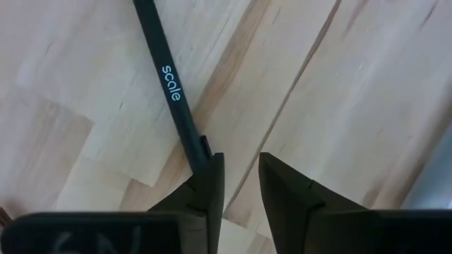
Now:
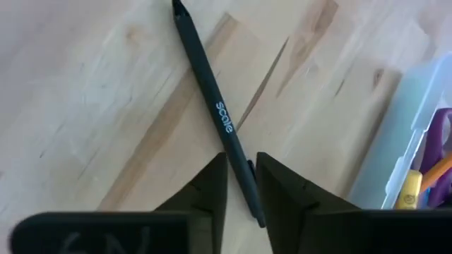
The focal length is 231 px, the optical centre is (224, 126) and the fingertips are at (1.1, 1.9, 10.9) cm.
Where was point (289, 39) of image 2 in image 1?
out of view
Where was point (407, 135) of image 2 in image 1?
out of view
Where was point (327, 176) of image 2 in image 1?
[407, 124]
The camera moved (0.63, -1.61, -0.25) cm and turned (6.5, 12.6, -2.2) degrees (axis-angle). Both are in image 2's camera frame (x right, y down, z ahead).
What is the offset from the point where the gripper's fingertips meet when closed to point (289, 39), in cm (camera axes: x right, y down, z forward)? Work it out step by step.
Same point in image 1: out of view, so can't triangulate
Estimated depth ~ 15.5 cm
Right of the camera = (x - centre x) * depth / focal length = (289 - 224) * 15.5 / 231 = 4.4 cm
Down from the camera = (y - centre y) * depth / focal length = (39 - 126) * 15.5 / 231 = -5.8 cm
Offset = (right, down, depth) - fingertips = (4.4, -5.8, 15.5) - (1.1, 1.9, 10.9) = (3.3, -7.7, 4.6) cm
Between the fingers? no
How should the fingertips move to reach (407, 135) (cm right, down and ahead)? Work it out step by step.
Same point in image 1: out of view, so can't triangulate
Estimated depth ~ 15.3 cm
Right of the camera ~ 12.3 cm
Down from the camera ~ 0.6 cm
Offset = (right, down, depth) - fingertips = (12.3, 0.6, 15.3) - (1.1, 1.9, 10.9) = (11.2, -1.3, 4.4) cm
Between the fingers? no
